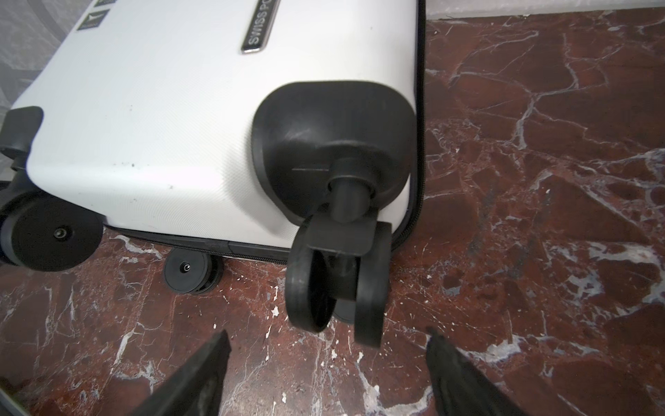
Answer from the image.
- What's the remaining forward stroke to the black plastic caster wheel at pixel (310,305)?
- Still 1.3 centimetres.
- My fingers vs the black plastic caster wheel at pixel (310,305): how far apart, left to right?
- Should be 0.5 centimetres left.
